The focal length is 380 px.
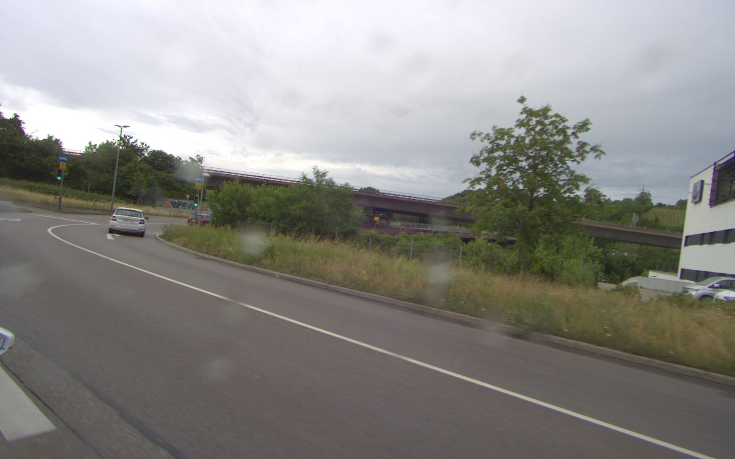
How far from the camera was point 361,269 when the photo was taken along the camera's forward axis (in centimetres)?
1158

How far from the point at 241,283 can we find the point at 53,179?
209 feet

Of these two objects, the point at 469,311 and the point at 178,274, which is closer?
the point at 469,311

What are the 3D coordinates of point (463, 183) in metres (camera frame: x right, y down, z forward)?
(2.69, -1.55, 10.83)

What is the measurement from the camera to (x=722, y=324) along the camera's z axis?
7488 millimetres

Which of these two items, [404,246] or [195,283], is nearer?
[195,283]

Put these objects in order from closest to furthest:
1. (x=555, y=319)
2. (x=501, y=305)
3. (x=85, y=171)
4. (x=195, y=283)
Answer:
(x=555, y=319) → (x=195, y=283) → (x=501, y=305) → (x=85, y=171)

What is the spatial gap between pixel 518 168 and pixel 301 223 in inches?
595

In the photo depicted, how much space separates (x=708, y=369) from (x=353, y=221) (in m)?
16.7

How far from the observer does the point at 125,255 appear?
11.6m

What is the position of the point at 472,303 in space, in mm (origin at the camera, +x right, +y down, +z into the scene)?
(2501, 1485, 9086)

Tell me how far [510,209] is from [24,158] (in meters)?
69.1

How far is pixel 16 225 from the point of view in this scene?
54.3ft

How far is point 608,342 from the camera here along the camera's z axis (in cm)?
712

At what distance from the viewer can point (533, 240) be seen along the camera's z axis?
10.4 m

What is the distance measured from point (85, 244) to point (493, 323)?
529 inches

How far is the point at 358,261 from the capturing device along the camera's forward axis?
1298cm

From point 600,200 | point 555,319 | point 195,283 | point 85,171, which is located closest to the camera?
point 555,319

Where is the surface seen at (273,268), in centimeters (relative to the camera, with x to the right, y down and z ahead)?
(-317, 92, 1254)

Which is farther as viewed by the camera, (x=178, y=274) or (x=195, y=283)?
(x=178, y=274)

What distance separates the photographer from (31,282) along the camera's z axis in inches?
249

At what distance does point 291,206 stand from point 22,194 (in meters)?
33.1

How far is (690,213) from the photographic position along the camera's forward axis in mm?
45224
